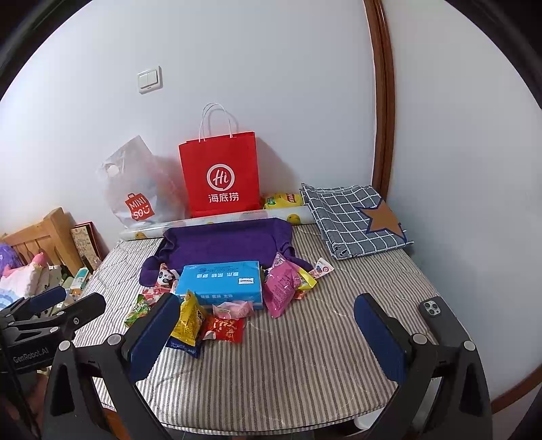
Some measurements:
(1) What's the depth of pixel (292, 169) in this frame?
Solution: The depth is 0.705 m.
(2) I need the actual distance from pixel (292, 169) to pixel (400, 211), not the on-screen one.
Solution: Looks like 0.423 m.
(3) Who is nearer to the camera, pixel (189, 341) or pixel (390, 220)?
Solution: Pixel (189, 341).
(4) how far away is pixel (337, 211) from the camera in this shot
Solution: 0.601 m, roughly.
